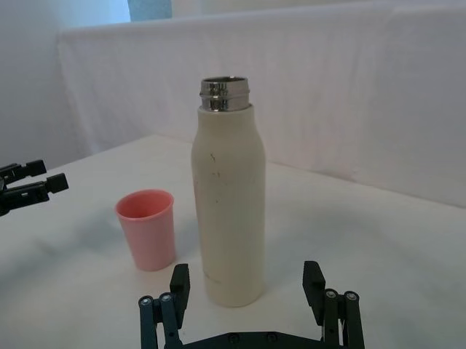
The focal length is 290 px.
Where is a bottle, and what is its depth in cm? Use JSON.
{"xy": [227, 155], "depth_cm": 22.8}
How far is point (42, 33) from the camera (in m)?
0.881
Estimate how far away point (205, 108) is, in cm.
22.8
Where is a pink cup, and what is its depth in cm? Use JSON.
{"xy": [138, 207], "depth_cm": 36.7}
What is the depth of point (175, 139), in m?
0.804
